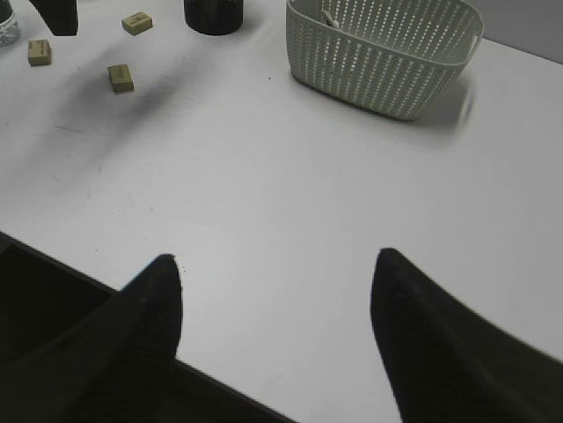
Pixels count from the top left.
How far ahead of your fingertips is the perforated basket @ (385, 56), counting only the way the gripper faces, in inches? 13.7
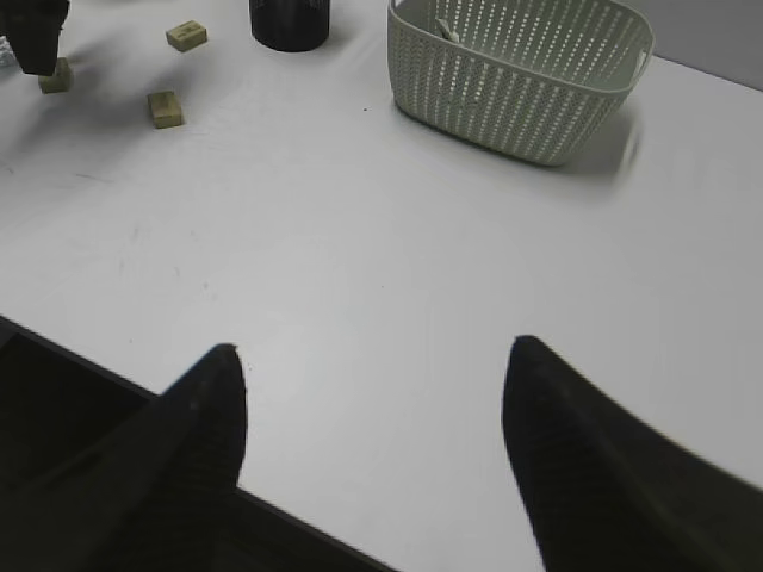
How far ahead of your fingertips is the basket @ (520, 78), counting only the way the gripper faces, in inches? 13.7
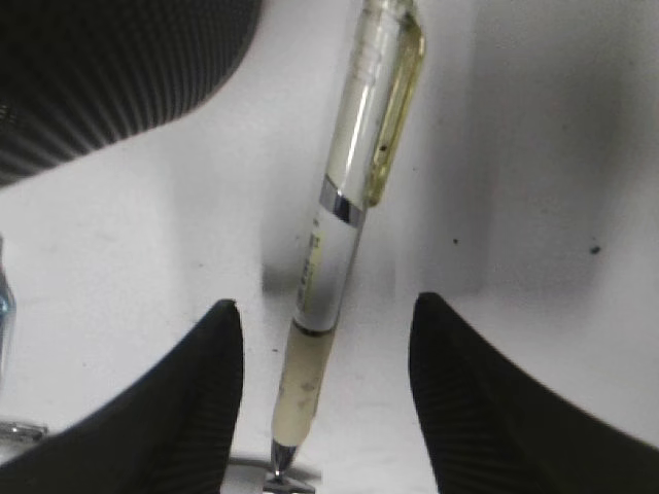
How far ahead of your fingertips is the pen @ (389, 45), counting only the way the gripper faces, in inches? 0.9
